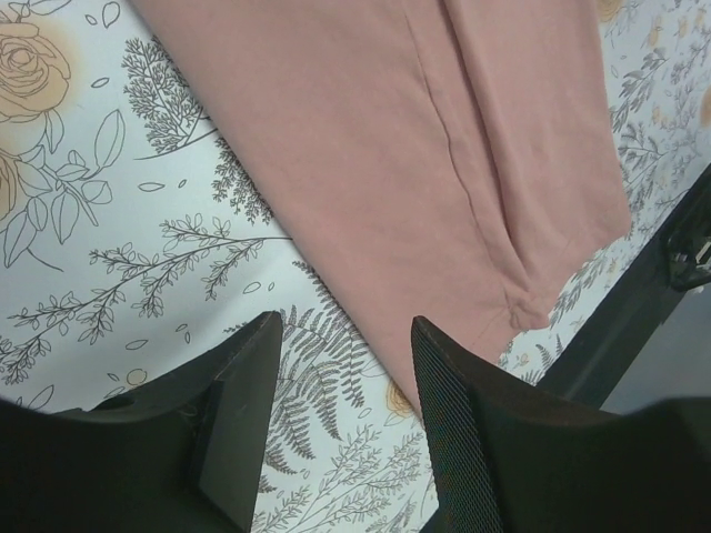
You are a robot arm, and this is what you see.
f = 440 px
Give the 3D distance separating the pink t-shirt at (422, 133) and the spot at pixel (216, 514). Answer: Best guess: 19.4 cm.
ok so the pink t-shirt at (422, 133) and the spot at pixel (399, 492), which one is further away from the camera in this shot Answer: The spot at pixel (399, 492) is farther.
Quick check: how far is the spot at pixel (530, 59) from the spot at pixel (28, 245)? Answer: Approximately 26.9 cm.
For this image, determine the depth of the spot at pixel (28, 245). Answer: That's 14.4 cm.
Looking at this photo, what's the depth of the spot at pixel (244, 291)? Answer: Around 19.2 cm.
